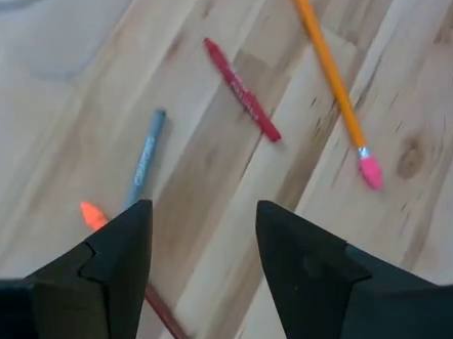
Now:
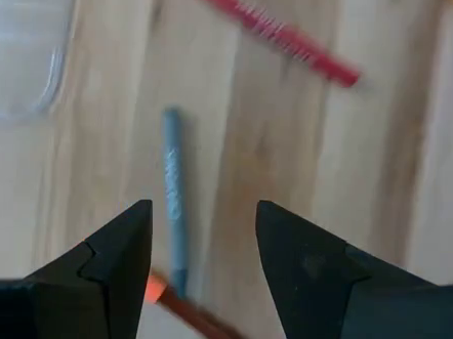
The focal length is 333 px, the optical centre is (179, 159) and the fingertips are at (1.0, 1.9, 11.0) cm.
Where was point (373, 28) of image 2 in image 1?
[297, 113]
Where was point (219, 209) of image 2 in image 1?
[168, 189]
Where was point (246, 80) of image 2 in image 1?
[215, 112]
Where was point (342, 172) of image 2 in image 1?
[253, 193]
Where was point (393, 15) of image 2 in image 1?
[309, 111]
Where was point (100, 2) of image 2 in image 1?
[140, 24]
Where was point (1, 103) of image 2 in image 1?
[40, 59]
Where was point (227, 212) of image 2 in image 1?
[172, 192]
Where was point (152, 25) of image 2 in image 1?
[168, 54]
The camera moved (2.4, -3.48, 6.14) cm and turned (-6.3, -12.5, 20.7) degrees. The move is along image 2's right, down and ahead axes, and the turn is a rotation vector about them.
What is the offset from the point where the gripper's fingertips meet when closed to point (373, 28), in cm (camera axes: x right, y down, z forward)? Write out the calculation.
Same point in image 1: (297, 113)
Lens distortion: small
Corrected for the turn = (297, 113) rotated by (6.3, 12.5, -20.7) degrees = (355, 10)
Shift in x = 355 - 373 = -18 px
Pixels from centre = 355 - 179 = 176 px
Depth = (focal length * move right - pixels from centre * move ahead) / shift = (333 * 2.4 - 176 * 6.14) / (-18) = (799.2 - 1080.64) / (-18) = -281.44 / (-18) = 15.6 cm
Right of the camera ≈ 9.2 cm
Down from the camera ≈ -6.3 cm
From the fingertips = (right, down, depth) - fingertips = (9.2, -6.3, 15.6) - (1.0, 1.9, 11.0) = (8.2, -8.2, 4.6) cm
Would the fingertips close on that exact spot? no
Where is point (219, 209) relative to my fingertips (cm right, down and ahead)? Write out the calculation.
Same point in image 1: (168, 189)
Lens distortion: small
Corrected for the turn = (168, 189) rotated by (6.3, 12.5, -20.7) degrees = (245, 142)
Shift in y = 142 - 209 = -67 px
Pixels from centre = 142 - 159 = -17 px
Depth = (focal length * move down - pixels from centre * move ahead) / shift = (333 * (-3.48) - (-17) * 6.14) / (-67) = (-1158.84 - (-104.38)) / (-67) = -1054.46 / (-67) = 15.7 cm
Right of the camera = (x - centre x) * depth / focal length = (219 - 179) * 15.7 / 333 = 1.9 cm
Down from the camera = (y - centre y) * depth / focal length = (209 - 159) * 15.7 / 333 = 2.4 cm
From the fingertips = (right, down, depth) - fingertips = (1.9, 2.4, 15.7) - (1.0, 1.9, 11.0) = (0.9, 0.5, 4.7) cm
Would the fingertips close on that exact spot? no
